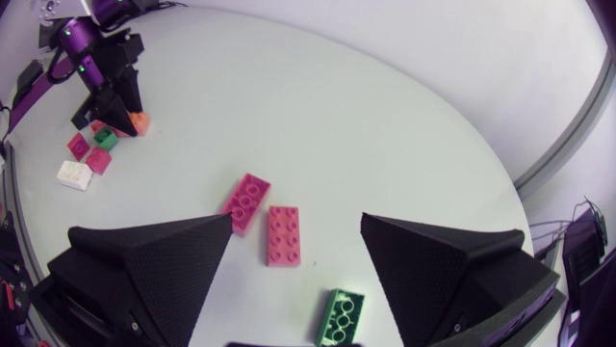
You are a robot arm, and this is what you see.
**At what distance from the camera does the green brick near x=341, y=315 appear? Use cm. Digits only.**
16.4

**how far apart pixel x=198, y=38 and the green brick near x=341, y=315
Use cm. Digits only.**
66.2

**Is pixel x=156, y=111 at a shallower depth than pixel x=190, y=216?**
nope

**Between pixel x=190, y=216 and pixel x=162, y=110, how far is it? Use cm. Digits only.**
19.9

